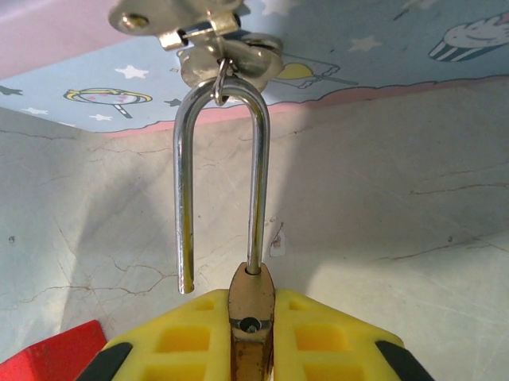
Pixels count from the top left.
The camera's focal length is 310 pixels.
Q: whats the distance gripper tips -> the padlock at pixel <252, 295>
Tell me briefly.
A: About 0.5 in straight-line.
Q: How far should you strafe to line up with the tin at pixel <382, 48>? Tell me briefly.
A: It's 1.1 in to the right.
Q: What lateral offset do the fingertips have to make up to be aligned with the key at pixel <171, 16>? Tell me briefly.
A: Around 0.5 in to the left.
Q: What planar move lines the claw up with the shackle at pixel <258, 175>, no forward motion? Tell me briefly.
A: About 0.1 in to the right and 1.7 in up.
